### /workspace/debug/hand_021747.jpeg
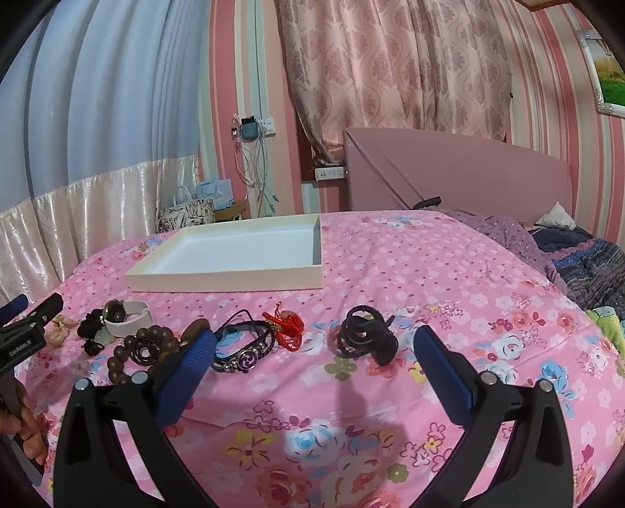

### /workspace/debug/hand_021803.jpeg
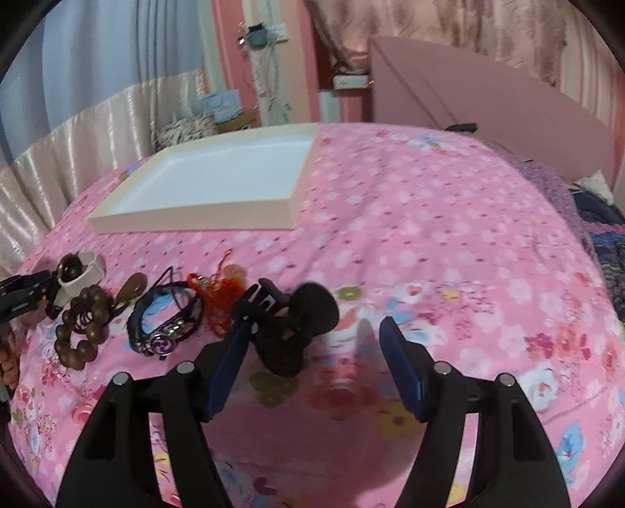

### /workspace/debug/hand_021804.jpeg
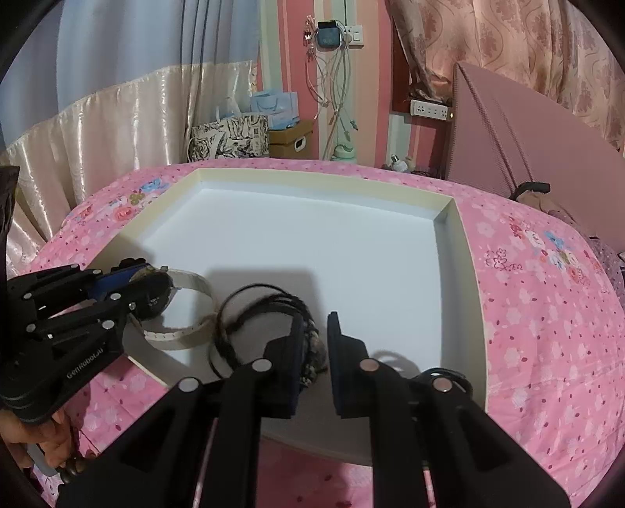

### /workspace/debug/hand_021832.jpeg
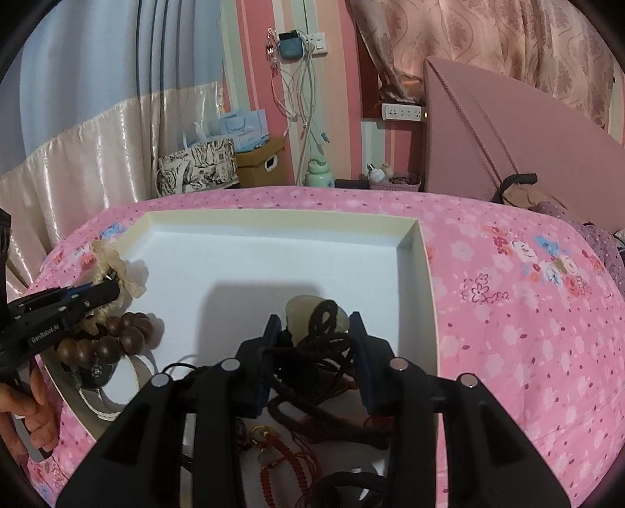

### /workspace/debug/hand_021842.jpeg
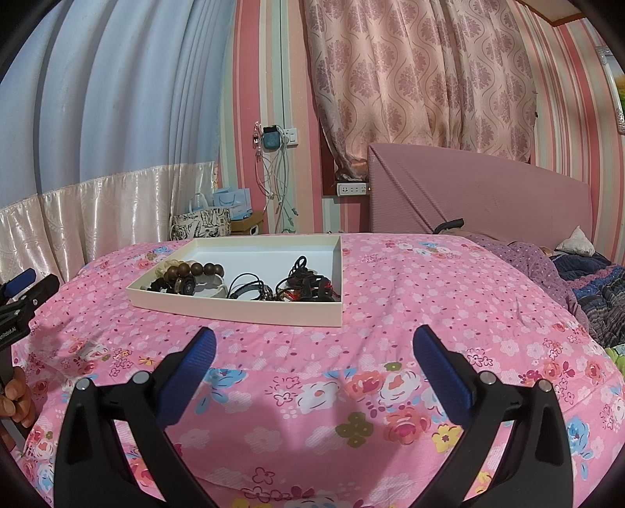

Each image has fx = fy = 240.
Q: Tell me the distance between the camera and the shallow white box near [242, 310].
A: 27.0 cm
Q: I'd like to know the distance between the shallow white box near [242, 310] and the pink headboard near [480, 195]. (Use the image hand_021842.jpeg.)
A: 125.4 cm
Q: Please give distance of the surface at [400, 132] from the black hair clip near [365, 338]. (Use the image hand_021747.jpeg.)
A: 116.3 cm
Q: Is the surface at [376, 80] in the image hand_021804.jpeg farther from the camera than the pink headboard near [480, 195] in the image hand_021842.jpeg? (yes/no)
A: no
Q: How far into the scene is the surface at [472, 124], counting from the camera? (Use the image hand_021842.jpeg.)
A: 92.2 cm
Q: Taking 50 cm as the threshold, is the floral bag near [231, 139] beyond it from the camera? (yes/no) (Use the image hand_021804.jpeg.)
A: yes
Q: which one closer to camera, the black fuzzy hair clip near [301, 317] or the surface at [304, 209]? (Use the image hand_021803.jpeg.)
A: the black fuzzy hair clip near [301, 317]
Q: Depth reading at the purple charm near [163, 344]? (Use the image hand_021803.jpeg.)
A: 13.1 cm
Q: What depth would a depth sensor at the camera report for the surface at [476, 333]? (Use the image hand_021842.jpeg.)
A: 21.8 cm
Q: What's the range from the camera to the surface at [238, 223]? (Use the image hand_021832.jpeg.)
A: 24.4 cm
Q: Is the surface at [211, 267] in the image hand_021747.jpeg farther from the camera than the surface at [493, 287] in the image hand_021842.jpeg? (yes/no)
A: yes
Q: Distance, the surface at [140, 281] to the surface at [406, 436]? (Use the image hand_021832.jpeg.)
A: 27.2 cm
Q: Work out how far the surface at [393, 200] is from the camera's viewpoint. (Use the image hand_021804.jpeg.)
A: 24.5 cm
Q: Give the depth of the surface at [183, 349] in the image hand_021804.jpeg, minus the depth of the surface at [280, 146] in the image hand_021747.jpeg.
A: -98.0 cm
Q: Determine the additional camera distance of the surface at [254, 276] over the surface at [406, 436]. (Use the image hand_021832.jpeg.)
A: 16.2 cm
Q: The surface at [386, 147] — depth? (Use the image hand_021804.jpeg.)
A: 87.6 cm
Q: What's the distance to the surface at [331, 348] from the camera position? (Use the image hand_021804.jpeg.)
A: 9.2 cm
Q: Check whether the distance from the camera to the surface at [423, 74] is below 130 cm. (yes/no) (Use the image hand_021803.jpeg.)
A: yes
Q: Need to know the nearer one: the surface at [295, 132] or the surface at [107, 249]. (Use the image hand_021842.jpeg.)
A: the surface at [107, 249]
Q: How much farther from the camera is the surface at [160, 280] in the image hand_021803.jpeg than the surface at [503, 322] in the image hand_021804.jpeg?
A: 4.3 cm
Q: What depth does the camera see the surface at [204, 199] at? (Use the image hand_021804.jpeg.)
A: 29.2 cm
